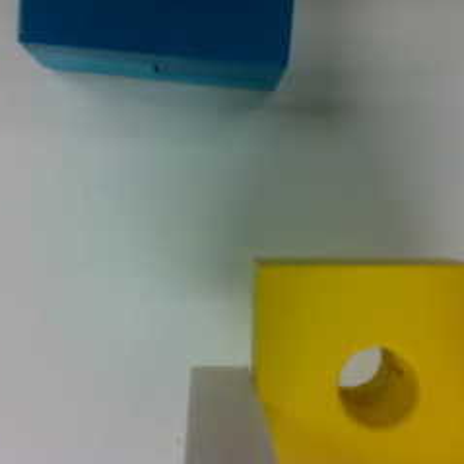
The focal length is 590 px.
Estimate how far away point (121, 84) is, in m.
0.177
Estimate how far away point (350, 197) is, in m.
0.180
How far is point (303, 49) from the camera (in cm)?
17.9
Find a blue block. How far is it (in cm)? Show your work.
Pixel: (156, 37)
Endpoints: (24, 44), (288, 44)
Apparent size = 288 - 24 = 264 px
Actual size: about 6.5 cm
Distance from the camera = focal length * actual size / apparent size = 590 * 6.5 / 264 = 14.5 cm
